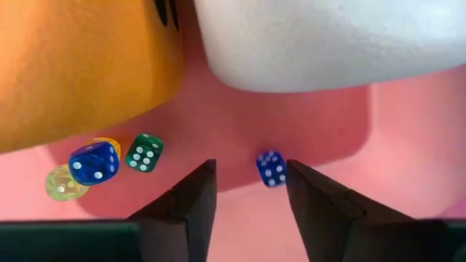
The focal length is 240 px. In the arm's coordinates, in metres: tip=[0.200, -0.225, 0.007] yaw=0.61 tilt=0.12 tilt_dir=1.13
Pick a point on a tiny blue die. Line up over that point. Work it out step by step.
Tiny blue die: pixel (271, 169)
Spot straight below the gripper: (247, 153)
Offset right in the image ≈ 0.010 m
Offset up in the image ≈ -0.005 m
Image right, in the arm's axes = (cos(yaw), sin(yaw)) = (cos(0.61), sin(0.61)) = (0.820, 0.573)
Image up, in the arm's axes = (-sin(yaw), cos(yaw)) = (-0.573, 0.820)
Move = offset right × image right + offset up × image up = 0.010 × (0.820, 0.573) + (-0.005) × (-0.573, 0.820) = (0.011, 0.002) m
New position = tip + move = (0.200, -0.225) + (0.011, 0.002) = (0.211, -0.223) m
Distance to move = √(0.011² + 0.002²) = 0.011 m
Lined up before moving (within 0.02 m)? 0.011 < 0.02, so yes
